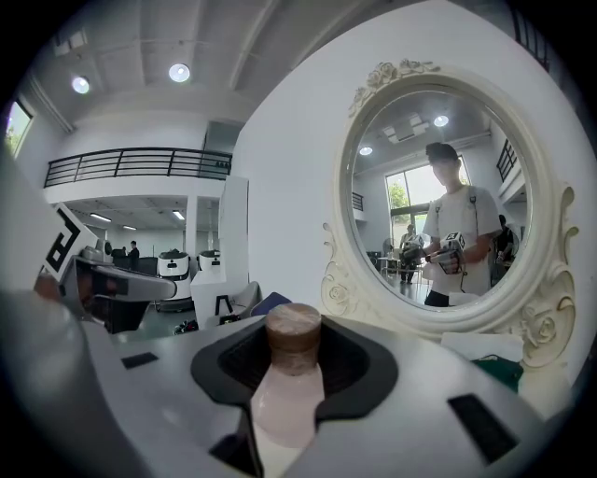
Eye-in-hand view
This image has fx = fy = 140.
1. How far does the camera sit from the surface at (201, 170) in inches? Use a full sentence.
The camera sees the surface at (201, 170) at a depth of 108.9 in.
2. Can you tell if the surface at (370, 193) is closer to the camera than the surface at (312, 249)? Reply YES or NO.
YES.
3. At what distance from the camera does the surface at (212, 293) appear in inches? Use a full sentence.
Looking through the camera, the surface at (212, 293) is about 47.0 in away.
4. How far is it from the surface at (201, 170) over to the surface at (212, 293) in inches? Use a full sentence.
Going straight from the surface at (201, 170) to the surface at (212, 293) covers 122.1 in.
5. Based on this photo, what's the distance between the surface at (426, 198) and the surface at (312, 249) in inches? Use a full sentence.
The Euclidean distance from the surface at (426, 198) to the surface at (312, 249) measures 15.7 in.
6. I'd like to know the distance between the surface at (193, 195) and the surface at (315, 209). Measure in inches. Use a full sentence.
The distance separating the surface at (193, 195) and the surface at (315, 209) is roughly 130.0 in.
